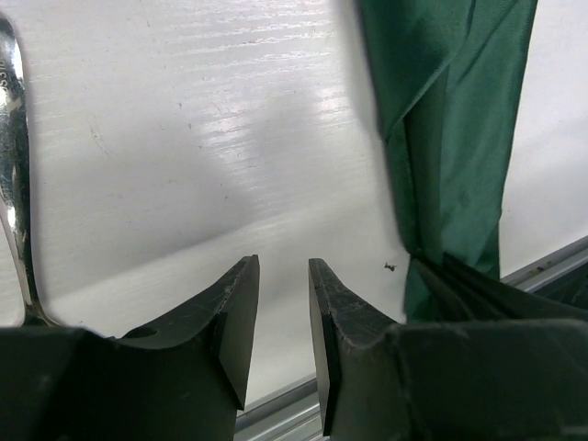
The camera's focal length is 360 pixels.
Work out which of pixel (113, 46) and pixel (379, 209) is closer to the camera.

pixel (113, 46)

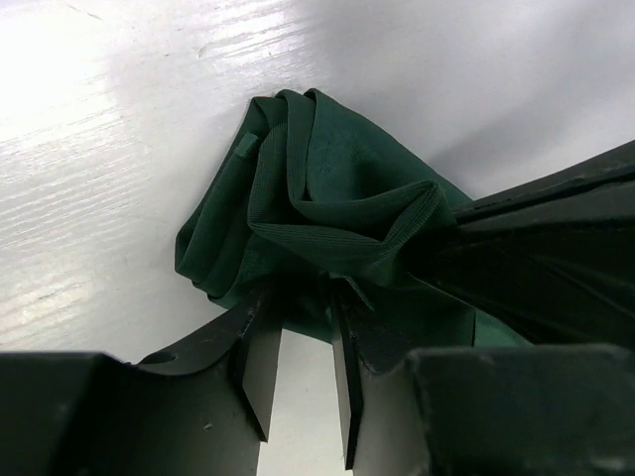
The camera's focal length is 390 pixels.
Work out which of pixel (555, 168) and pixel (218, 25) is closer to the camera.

pixel (218, 25)

